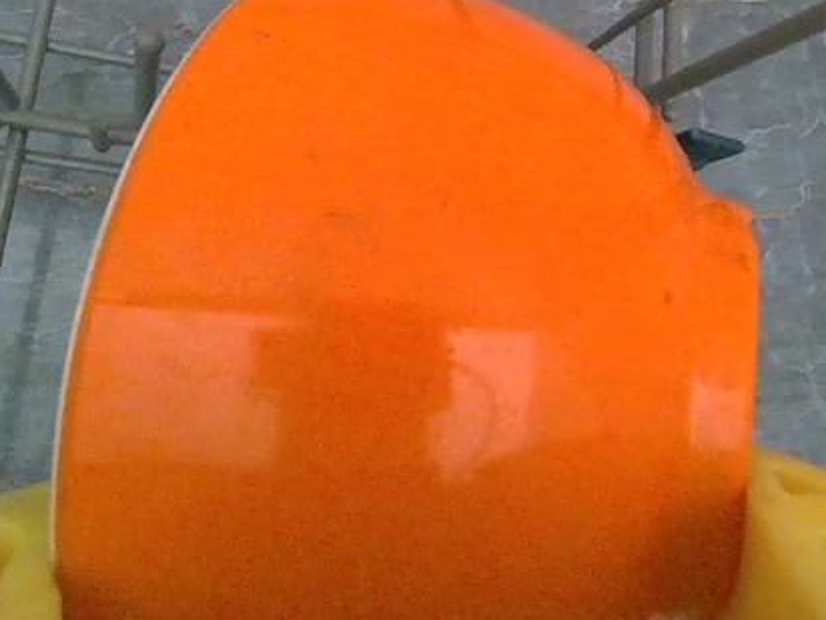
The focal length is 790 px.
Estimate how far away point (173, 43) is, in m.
0.25
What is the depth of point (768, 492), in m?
0.08
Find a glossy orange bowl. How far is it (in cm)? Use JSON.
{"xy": [391, 324], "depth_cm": 6.8}
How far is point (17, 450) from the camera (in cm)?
21.5
